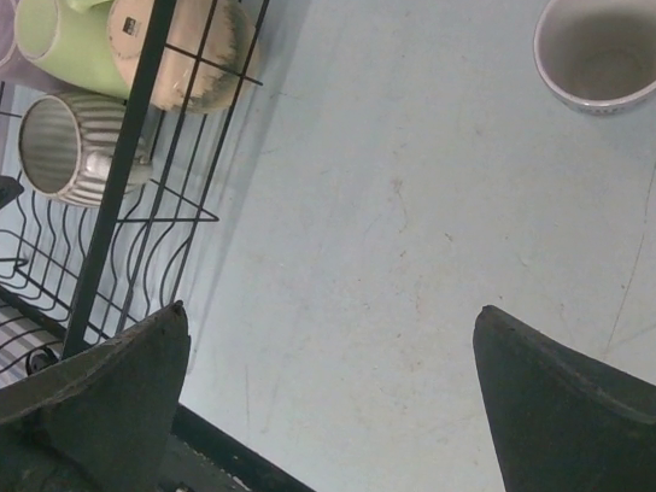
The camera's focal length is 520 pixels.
distance from the surface at (x=224, y=400) to the surface at (x=68, y=449) is roughly 0.421 meters
From where the picture was taken, the surface at (x=283, y=167) is about 0.442 meters away.
Along the depth axis, the surface at (x=224, y=400) lies beyond the surface at (x=398, y=186) by 0.090 meters.
When the surface at (x=331, y=428) and the surface at (x=68, y=449) are compared by distance to the camera, the closer is the surface at (x=68, y=449).
The straight-line distance between the surface at (x=398, y=186) and the surface at (x=331, y=428) is 0.207 meters.
